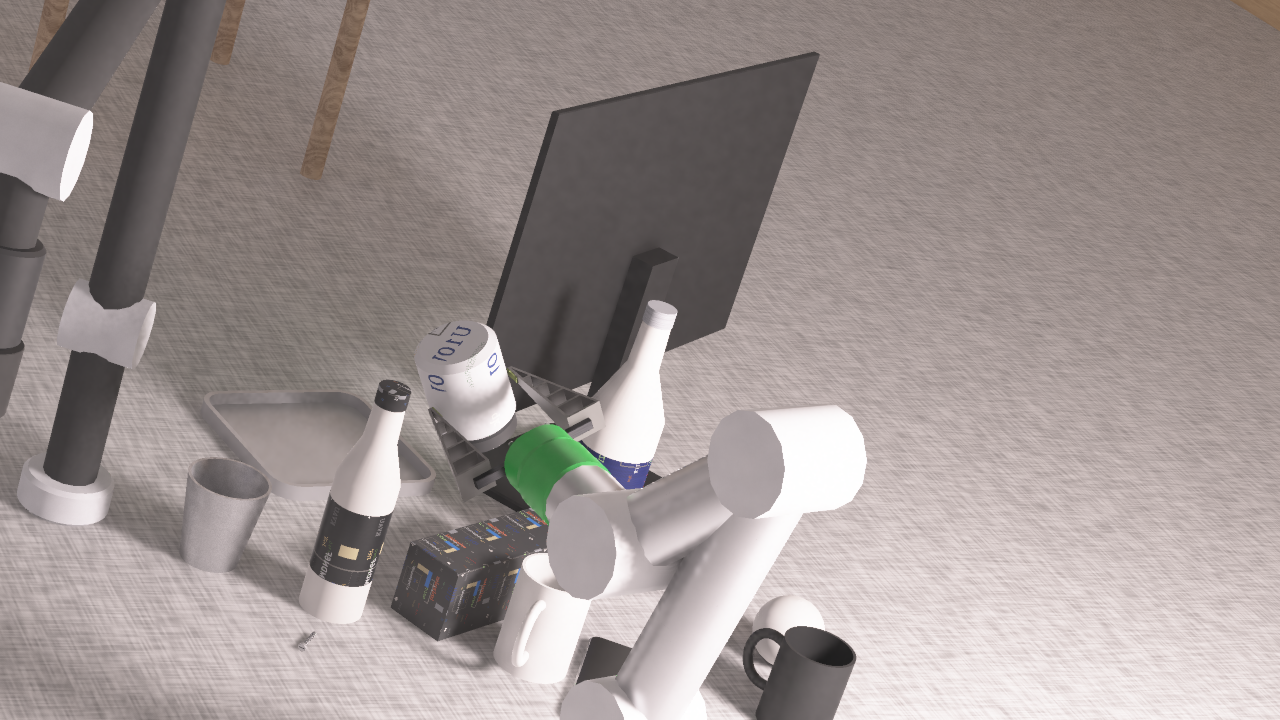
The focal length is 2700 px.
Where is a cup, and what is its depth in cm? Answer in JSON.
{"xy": [220, 512], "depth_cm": 245.1}
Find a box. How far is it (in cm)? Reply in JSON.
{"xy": [467, 573], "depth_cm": 248.0}
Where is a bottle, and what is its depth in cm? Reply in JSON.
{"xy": [357, 514], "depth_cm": 242.6}
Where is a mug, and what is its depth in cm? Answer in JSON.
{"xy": [801, 673], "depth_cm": 250.1}
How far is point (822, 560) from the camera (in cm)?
290.4
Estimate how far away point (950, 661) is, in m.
2.78
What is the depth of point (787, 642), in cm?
251.4
